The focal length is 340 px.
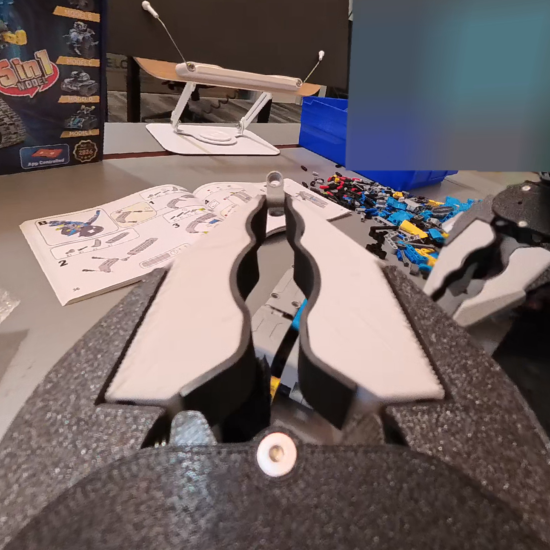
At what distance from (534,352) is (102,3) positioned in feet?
1.782

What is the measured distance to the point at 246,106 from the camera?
4165 millimetres

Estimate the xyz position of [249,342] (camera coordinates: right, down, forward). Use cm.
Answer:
(-0.5, 1.4, 7.6)

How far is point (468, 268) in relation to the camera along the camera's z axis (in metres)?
0.296

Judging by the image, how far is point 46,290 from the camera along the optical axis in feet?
0.868

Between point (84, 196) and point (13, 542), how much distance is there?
39.8 cm

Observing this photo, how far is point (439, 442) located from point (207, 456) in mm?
38

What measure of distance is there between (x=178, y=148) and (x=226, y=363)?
0.558m

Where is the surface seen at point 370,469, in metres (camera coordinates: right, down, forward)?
(0.014, 0.028, 0.054)

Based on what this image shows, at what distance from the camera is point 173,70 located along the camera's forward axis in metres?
0.455

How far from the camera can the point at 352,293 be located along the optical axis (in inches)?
3.44

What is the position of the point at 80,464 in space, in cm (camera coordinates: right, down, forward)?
(-3.0, 2.9, 5.9)

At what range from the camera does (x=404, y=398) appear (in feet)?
0.218

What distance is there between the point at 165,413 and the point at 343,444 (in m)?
0.031

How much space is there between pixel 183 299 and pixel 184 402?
0.026 meters

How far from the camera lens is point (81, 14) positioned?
0.336m

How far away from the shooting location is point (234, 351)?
74 mm

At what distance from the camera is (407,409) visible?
0.065m
